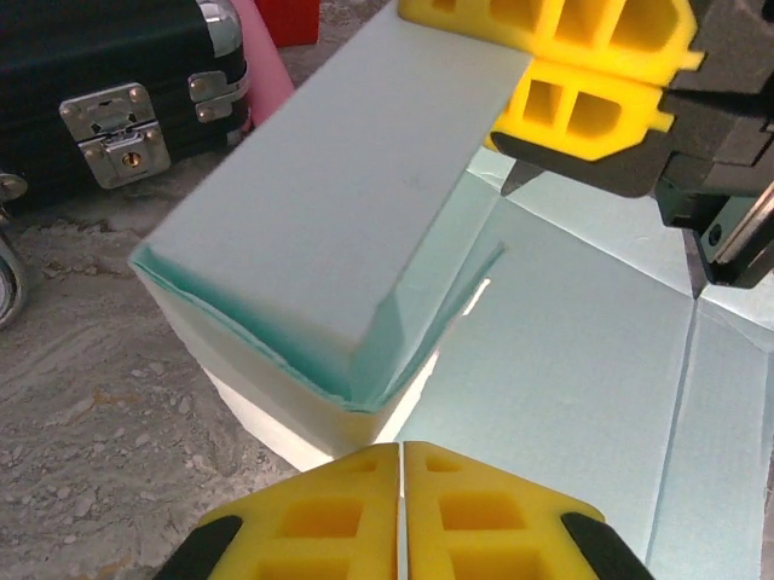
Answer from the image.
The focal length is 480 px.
The straight-line distance between the gripper tips and the black case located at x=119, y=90 is 144 mm.
To line the gripper up with the paper box located at x=316, y=274, it needs to move 12 mm to the left.
The distance separating the metal latch located at x=114, y=127 from the fingertips is 146 mm.
